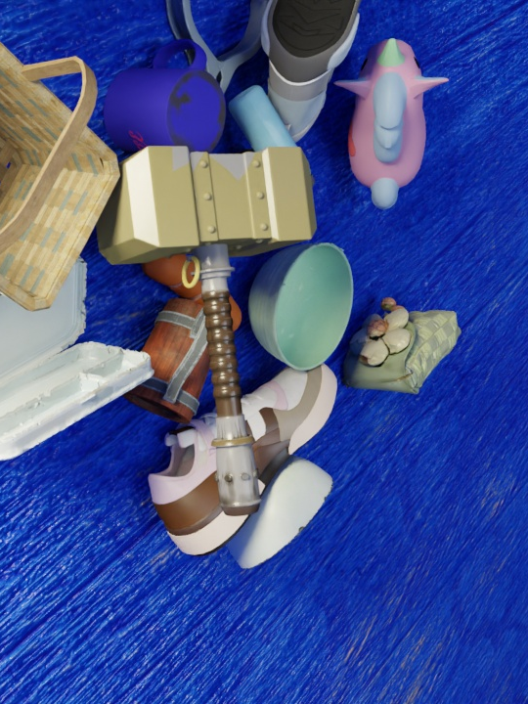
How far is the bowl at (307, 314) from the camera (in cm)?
105.7
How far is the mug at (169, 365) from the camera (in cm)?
91.5
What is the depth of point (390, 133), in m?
1.000
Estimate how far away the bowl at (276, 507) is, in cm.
107.6
